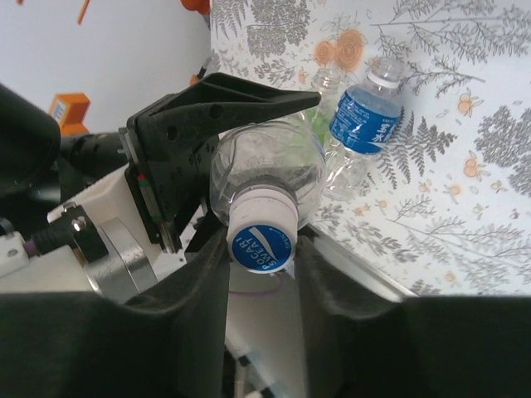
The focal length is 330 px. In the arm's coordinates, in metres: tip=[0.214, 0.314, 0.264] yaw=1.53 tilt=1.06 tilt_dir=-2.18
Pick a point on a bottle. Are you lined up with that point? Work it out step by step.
Bottle: pixel (268, 165)
Going straight down, the gripper lands at: (507, 162)
Gap right in the image ~ -0.028 m
Gap up in the image ~ 0.025 m
Image right, in the arm's axes = (cos(yaw), sin(yaw)) = (cos(1.53), sin(1.53)) = (0.041, 0.999)
Image up, in the arm's axes = (-sin(yaw), cos(yaw)) = (-0.999, 0.041)
Move = gap right * image right + gap up * image up = -0.028 * (0.041, 0.999) + 0.025 * (-0.999, 0.041) = (-0.026, -0.027) m
Target = tip + move = (0.214, 0.314) + (-0.026, -0.027) = (0.188, 0.287) m
Distance to move = sqrt((-0.026)**2 + (-0.027)**2) = 0.037 m
Lined up (within 0.02 m)? 0.037 >= 0.02, so no
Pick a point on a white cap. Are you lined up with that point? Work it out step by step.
White cap: pixel (264, 215)
Going straight down, the gripper lands at: (507, 162)
Gap right in the image ~ 0.008 m, ignoring height (the point only appears left of the landing spot because of the viewpoint)
Gap up in the image ~ 0.016 m, ignoring height (the point only appears below the landing spot because of the viewpoint)
Image right, in the arm's axes = (cos(yaw), sin(yaw)) = (cos(1.53), sin(1.53)) = (0.041, 0.999)
Image up, in the arm's axes = (-sin(yaw), cos(yaw)) = (-0.999, 0.041)
Move = gap right * image right + gap up * image up = 0.008 * (0.041, 0.999) + 0.016 * (-0.999, 0.041) = (-0.016, 0.009) m
Target = tip + move = (0.214, 0.314) + (-0.016, 0.009) = (0.198, 0.323) m
Distance to move = sqrt((-0.016)**2 + 0.009**2) = 0.018 m
Lined up (within 0.02 m)? 0.018 < 0.02, so yes
